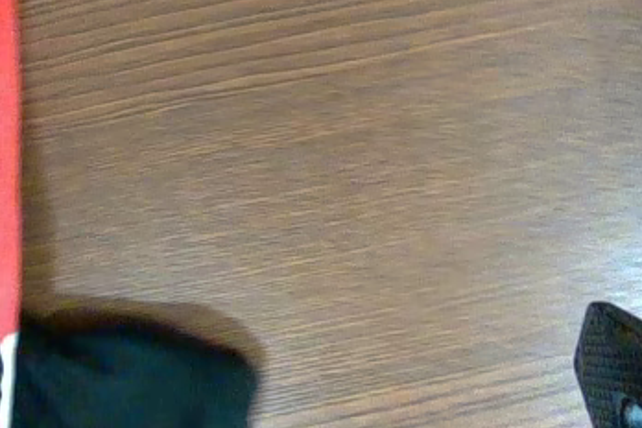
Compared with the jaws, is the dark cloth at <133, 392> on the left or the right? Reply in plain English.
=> For alignment with the dark cloth at <133, 392>, the direction of travel is left.
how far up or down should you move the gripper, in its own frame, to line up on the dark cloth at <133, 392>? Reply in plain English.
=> The TCP, moving up or down in the gripper's frame to center on the dark cloth at <133, 392>, needs to go 13.7 centimetres down.
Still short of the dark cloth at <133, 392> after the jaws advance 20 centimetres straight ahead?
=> Nope
